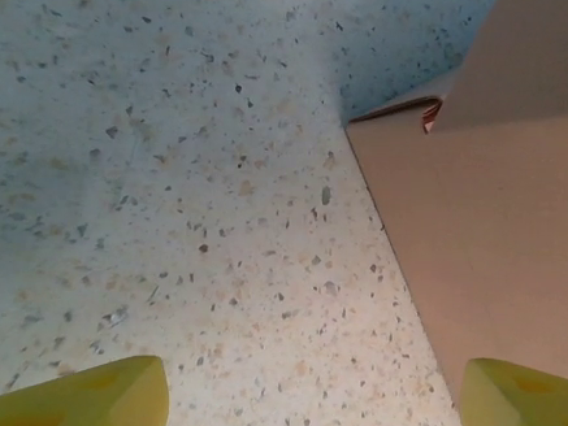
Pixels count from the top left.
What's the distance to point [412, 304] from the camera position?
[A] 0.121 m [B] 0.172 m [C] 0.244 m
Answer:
B
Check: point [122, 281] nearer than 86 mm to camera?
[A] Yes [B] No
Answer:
B
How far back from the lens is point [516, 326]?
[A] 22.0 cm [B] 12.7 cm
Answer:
B
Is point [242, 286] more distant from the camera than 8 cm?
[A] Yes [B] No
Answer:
A
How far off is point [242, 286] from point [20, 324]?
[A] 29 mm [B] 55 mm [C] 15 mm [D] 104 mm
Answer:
B
